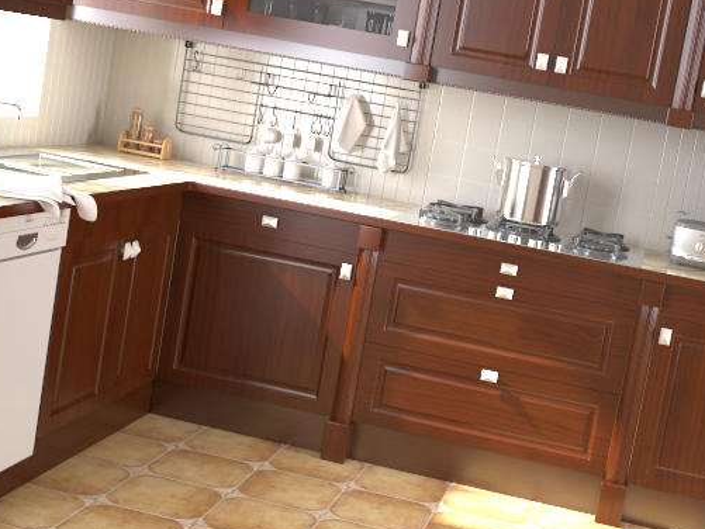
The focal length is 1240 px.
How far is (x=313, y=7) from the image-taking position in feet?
13.4

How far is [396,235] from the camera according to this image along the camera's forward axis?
397 cm

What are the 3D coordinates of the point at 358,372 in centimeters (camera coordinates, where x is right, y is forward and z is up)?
(2, 405, -35)

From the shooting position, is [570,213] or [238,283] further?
[570,213]

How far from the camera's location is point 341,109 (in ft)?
14.7

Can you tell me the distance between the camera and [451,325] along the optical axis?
396 cm

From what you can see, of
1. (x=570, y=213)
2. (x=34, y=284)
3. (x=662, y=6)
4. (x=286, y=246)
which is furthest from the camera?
(x=570, y=213)

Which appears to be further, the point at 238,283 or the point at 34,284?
the point at 238,283

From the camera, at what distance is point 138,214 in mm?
3810

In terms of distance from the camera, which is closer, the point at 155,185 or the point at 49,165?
the point at 155,185

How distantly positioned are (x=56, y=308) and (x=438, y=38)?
148 centimetres

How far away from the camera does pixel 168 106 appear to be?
4.72 meters

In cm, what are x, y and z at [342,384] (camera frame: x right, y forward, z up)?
(-3, 404, -39)

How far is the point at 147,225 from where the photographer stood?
12.8 ft

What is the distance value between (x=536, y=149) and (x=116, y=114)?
63.3 inches

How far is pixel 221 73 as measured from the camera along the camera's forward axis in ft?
15.3

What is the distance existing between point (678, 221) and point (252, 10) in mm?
1566

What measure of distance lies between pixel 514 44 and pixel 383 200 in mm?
822

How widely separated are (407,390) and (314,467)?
0.38 m

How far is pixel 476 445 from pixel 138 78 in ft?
6.28

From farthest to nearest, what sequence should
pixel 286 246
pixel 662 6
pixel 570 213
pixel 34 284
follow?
1. pixel 570 213
2. pixel 286 246
3. pixel 662 6
4. pixel 34 284

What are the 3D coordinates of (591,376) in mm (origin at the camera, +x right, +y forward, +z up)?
(749, 3866, -350)

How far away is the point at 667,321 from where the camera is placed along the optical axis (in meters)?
3.79
